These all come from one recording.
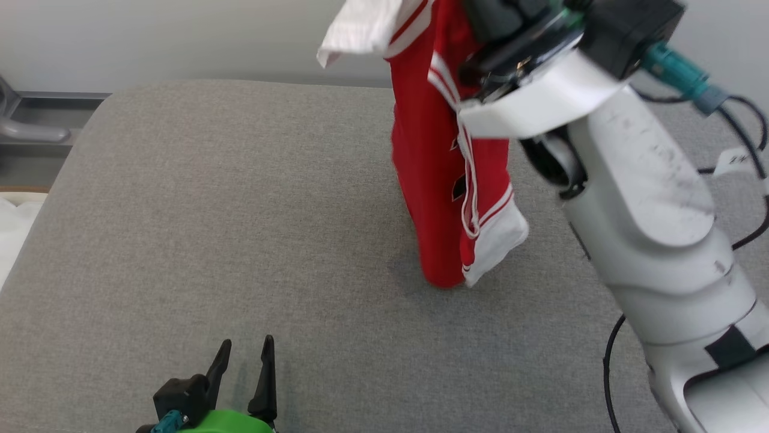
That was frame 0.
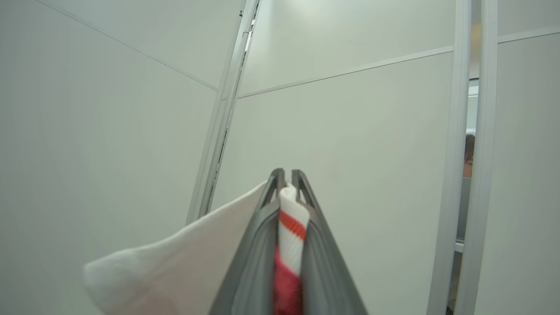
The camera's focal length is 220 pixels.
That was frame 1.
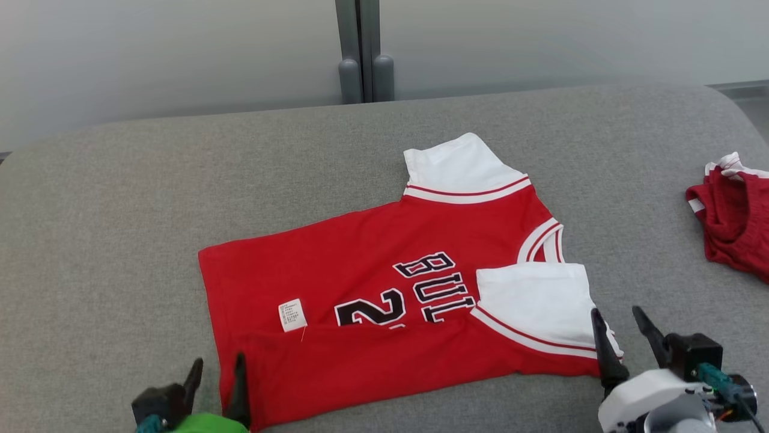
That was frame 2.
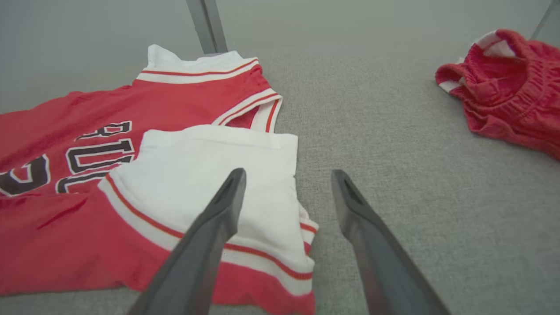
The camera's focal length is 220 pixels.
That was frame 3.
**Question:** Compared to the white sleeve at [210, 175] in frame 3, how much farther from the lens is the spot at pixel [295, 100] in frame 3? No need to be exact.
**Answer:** 75 mm.

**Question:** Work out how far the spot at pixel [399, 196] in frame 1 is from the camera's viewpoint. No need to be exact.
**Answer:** 421 mm.

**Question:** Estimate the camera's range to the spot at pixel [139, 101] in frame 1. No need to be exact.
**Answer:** 589 mm.

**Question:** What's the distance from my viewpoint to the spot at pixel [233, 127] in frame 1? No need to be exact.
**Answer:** 742 mm.

